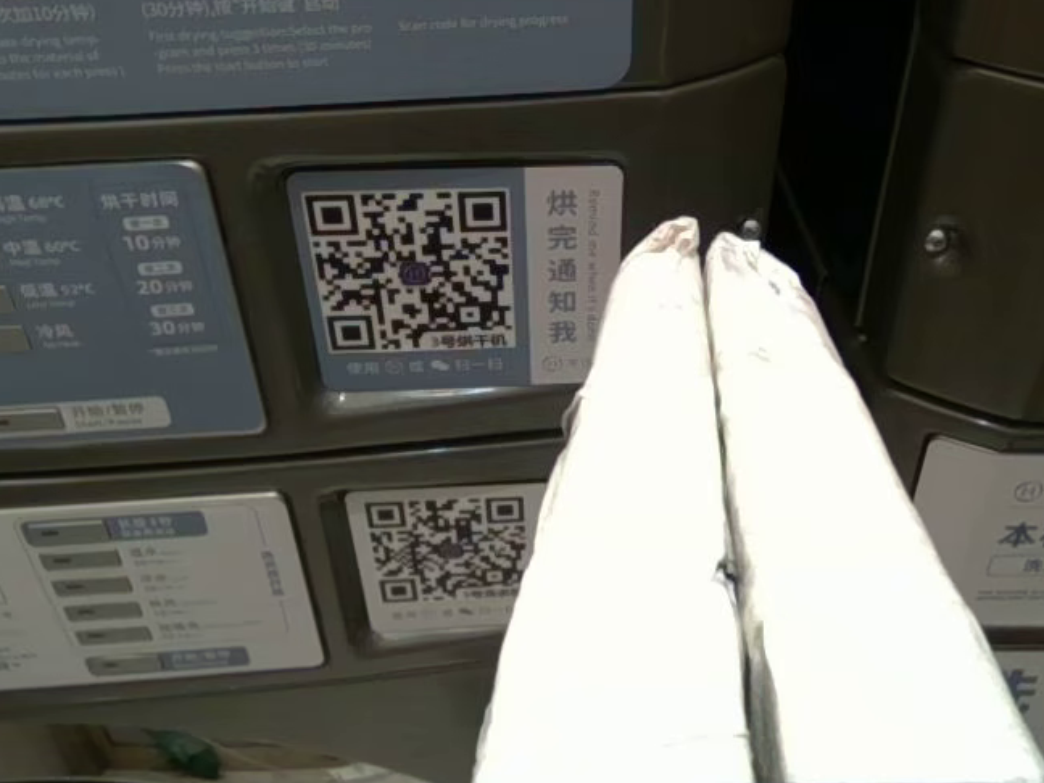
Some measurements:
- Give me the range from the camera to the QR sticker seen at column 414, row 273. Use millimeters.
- 333mm
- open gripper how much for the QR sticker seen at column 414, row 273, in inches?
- 2.4in
